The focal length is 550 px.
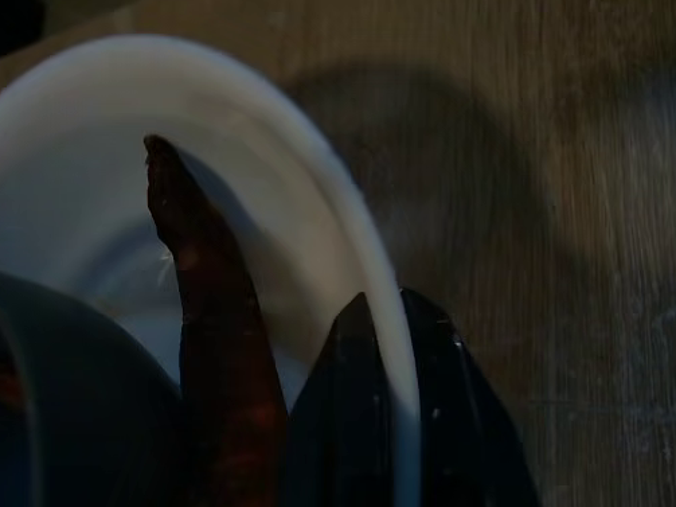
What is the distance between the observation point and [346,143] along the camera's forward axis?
16.6cm

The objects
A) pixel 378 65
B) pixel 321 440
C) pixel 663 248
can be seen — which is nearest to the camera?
pixel 321 440

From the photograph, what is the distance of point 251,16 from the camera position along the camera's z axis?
0.653 feet

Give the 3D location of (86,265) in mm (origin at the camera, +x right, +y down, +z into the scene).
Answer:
(-70, 3, 155)

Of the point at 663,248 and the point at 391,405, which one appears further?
the point at 663,248

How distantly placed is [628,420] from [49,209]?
0.498ft

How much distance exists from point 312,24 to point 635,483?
0.16 meters

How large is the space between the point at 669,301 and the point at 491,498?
79 millimetres

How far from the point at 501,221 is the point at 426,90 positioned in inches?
1.81

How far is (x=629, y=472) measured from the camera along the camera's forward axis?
113 millimetres

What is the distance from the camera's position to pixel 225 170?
125 millimetres

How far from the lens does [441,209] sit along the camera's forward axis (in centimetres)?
14.7

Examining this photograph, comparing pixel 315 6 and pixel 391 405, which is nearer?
pixel 391 405

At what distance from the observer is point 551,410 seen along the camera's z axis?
4.87 inches

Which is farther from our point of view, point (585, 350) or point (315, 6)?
point (315, 6)

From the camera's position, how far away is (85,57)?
11.9cm

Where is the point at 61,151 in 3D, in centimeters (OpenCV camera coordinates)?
(-6.9, -2.5, 13.8)

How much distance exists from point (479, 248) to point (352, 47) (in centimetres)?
7.9

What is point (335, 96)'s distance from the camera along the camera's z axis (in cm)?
17.2

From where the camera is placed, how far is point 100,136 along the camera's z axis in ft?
0.44

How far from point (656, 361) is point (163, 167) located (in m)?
0.12

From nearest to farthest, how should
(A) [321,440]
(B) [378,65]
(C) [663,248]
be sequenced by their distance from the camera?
(A) [321,440]
(C) [663,248]
(B) [378,65]

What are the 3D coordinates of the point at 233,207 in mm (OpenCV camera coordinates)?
(-24, -11, 129)
